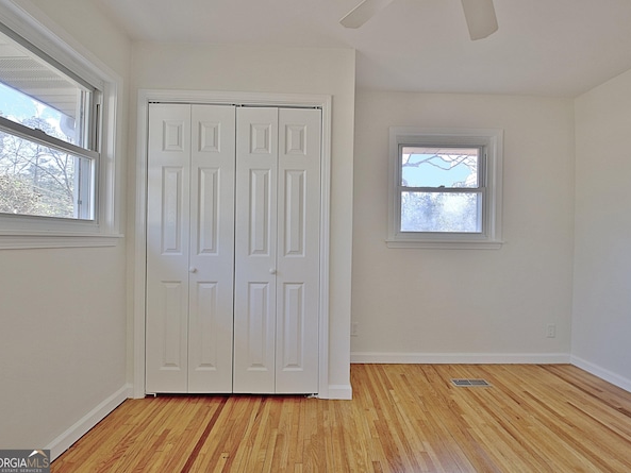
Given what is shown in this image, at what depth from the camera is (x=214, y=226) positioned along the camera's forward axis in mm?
2279

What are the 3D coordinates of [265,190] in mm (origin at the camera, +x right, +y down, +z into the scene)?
(-355, -326, 2278)

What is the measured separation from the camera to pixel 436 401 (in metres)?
2.28

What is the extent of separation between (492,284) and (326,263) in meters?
1.78

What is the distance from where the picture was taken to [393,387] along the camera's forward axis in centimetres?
249

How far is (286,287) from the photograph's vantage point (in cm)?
230

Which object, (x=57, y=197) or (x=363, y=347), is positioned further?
(x=363, y=347)

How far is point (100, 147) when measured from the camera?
2069mm

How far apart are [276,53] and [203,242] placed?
1459 mm

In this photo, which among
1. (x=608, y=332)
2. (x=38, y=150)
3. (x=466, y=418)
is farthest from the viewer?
(x=608, y=332)

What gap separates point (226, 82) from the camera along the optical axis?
229 centimetres

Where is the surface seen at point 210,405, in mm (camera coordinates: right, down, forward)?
(-720, 1161, 2191)

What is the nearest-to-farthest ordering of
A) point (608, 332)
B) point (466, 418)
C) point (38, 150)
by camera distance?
point (38, 150) < point (466, 418) < point (608, 332)

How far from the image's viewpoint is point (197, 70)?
229 cm

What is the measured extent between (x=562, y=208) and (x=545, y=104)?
1.01 metres

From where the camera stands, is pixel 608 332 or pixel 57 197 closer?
pixel 57 197

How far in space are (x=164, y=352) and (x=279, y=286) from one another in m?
0.94

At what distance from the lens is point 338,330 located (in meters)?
2.32

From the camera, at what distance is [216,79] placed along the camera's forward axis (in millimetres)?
2291

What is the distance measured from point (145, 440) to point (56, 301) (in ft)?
2.99

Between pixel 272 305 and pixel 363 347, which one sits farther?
pixel 363 347

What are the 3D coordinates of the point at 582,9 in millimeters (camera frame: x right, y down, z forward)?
(1552, -1322, 1821)

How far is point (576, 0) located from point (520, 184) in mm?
1580
